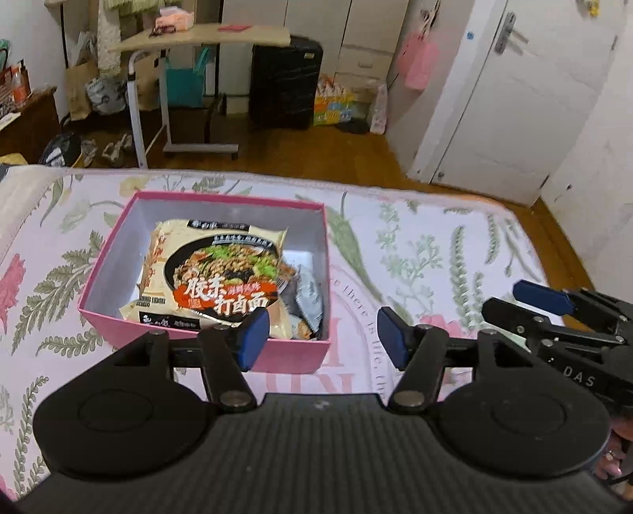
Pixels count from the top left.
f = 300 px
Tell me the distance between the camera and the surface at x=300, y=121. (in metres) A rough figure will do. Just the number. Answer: 1.6
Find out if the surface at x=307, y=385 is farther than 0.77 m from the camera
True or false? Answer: false
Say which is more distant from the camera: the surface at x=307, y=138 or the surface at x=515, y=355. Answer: surface at x=307, y=138
